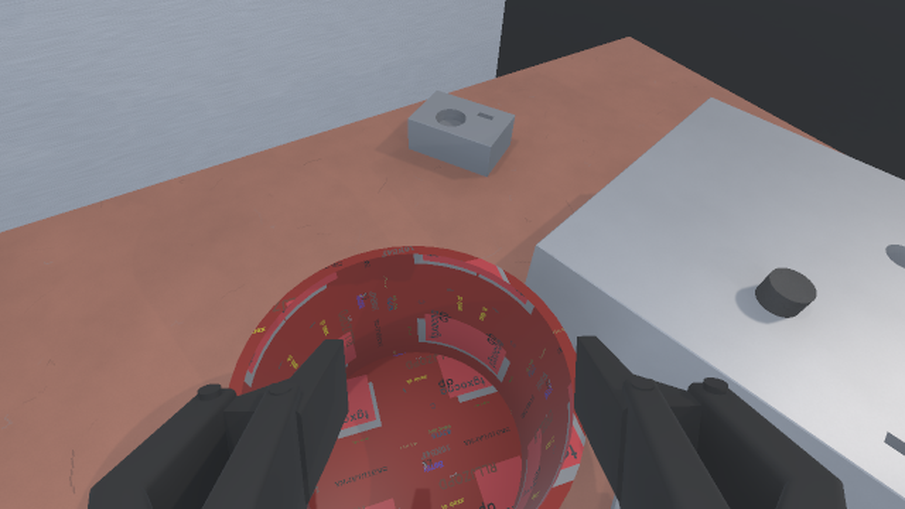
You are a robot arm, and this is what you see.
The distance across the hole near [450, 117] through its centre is 24 mm.
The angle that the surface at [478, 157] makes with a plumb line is 0°.
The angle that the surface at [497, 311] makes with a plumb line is 4°.
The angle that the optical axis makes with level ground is 50°.
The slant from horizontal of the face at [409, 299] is 86°.
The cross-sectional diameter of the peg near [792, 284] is 18 mm.
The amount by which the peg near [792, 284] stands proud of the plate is 11 mm.
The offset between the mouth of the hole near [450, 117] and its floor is 10 mm.
